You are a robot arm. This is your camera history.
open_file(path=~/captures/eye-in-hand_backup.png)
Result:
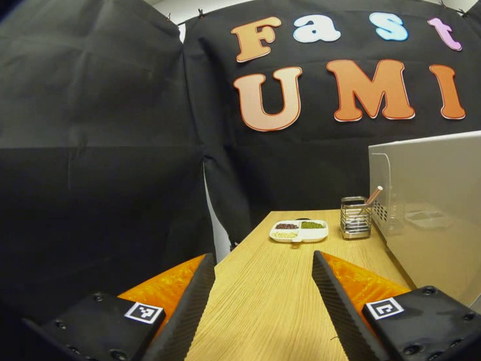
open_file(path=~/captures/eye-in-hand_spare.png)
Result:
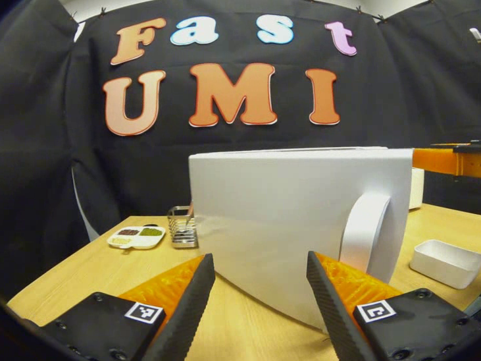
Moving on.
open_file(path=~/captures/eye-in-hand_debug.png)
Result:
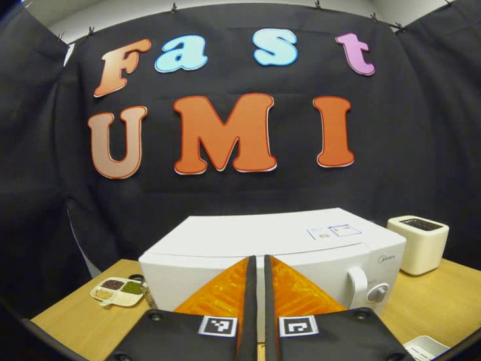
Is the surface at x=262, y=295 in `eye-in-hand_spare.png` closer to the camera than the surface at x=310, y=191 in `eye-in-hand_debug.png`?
yes

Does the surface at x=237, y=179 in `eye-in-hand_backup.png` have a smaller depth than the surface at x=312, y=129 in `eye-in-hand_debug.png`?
no

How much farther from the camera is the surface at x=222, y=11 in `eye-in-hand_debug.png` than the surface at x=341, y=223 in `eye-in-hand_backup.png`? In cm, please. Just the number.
18.0

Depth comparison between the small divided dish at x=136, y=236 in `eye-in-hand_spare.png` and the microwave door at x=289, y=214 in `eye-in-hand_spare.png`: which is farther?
small divided dish

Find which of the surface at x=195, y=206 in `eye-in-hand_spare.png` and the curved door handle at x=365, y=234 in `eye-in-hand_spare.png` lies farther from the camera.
surface at x=195, y=206 in `eye-in-hand_spare.png`

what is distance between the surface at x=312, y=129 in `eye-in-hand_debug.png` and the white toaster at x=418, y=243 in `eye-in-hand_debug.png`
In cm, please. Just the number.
56.1

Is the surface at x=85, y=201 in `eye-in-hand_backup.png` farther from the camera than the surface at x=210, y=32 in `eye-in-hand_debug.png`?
no

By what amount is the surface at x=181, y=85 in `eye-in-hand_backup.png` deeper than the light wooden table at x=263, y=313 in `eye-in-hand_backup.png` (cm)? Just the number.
68.4

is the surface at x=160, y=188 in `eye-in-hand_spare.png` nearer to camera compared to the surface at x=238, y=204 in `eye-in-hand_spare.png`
no

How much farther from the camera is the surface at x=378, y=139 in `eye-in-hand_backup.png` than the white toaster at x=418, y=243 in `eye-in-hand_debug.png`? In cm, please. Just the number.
32.7

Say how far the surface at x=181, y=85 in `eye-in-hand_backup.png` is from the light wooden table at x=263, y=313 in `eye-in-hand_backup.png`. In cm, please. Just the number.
106.8

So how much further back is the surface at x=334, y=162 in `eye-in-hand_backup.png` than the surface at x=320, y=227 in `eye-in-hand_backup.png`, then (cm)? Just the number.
24.5

